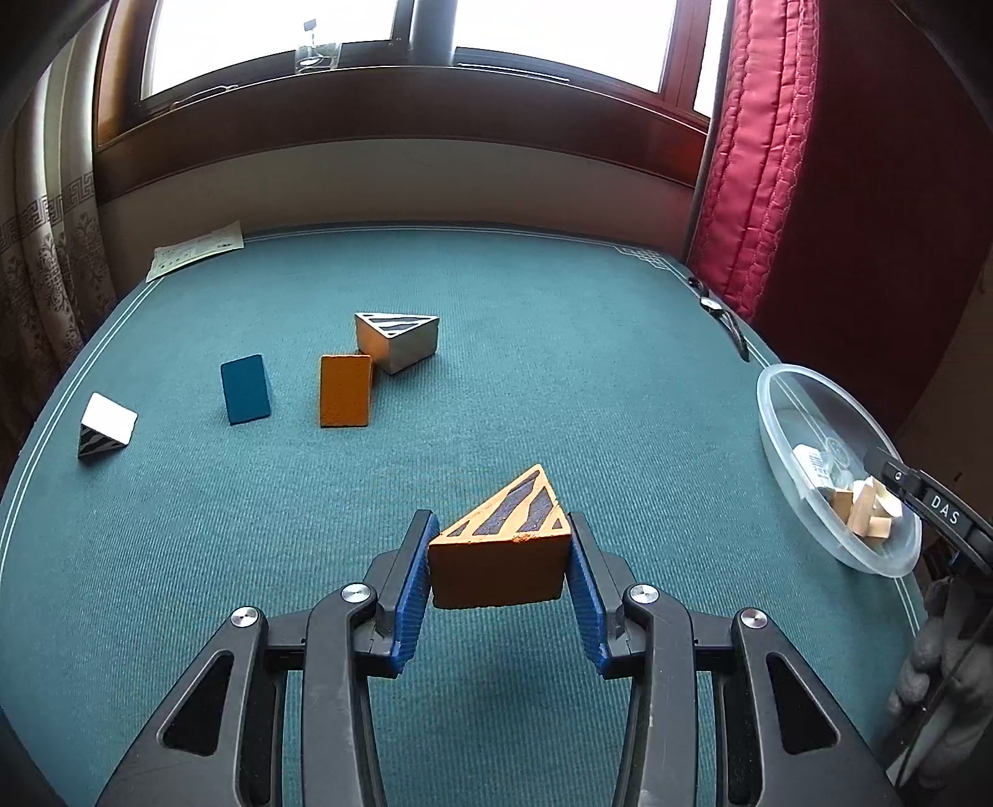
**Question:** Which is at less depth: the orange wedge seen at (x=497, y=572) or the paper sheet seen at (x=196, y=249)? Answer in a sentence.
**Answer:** Of the orange wedge seen at (x=497, y=572) and the paper sheet seen at (x=196, y=249), the one in front from the camera's view is the orange wedge.

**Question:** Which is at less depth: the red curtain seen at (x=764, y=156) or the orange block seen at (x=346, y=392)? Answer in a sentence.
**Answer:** Of the red curtain seen at (x=764, y=156) and the orange block seen at (x=346, y=392), the one in front from the camera's view is the orange block.

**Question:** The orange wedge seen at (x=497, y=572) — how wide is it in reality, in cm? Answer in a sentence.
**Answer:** A gripper closing on the orange wedge seen at (x=497, y=572) needs an opening of about 4.0 centimetres.

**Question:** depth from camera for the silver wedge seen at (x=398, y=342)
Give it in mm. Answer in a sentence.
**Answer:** The silver wedge seen at (x=398, y=342) lies at roughly 232 millimetres from the camera.

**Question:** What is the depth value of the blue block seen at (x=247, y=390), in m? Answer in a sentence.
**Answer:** The range from the camera to the blue block seen at (x=247, y=390) is 0.198 metres.

